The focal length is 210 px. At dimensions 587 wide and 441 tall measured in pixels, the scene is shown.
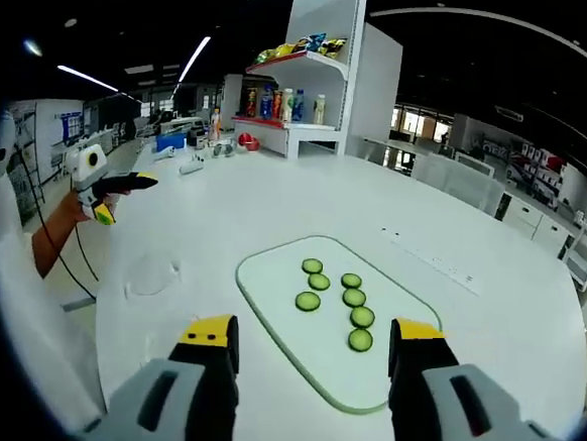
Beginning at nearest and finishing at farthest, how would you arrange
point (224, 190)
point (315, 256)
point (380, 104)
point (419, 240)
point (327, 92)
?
1. point (315, 256)
2. point (419, 240)
3. point (224, 190)
4. point (327, 92)
5. point (380, 104)

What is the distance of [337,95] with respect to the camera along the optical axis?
3.337 feet

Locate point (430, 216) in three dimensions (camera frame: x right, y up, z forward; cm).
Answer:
(41.1, 1.1, 54.8)

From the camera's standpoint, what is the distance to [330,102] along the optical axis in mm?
1064

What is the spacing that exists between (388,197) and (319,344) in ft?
1.862

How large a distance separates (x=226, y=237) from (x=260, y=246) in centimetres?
7.3

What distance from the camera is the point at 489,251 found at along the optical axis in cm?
38.8

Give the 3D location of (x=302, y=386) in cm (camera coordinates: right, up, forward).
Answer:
(0.3, -17.3, 17.3)

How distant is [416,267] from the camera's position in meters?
0.344

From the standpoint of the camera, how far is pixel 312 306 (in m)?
0.260

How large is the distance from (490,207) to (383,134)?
2.682 m

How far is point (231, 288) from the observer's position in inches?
11.42

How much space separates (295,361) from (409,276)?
9.81 inches

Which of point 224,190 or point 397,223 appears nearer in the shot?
point 397,223

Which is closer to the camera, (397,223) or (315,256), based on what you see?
(315,256)

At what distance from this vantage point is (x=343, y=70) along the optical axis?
2.938 feet

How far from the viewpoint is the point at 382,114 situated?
272.9 cm

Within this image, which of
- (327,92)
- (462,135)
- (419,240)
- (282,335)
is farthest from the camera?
(462,135)

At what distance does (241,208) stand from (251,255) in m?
0.184

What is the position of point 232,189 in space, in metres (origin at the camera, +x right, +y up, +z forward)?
(-0.181, 0.091, 0.607)

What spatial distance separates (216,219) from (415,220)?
50.7 cm

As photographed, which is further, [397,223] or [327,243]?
[397,223]

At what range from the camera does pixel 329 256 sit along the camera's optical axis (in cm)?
36.0
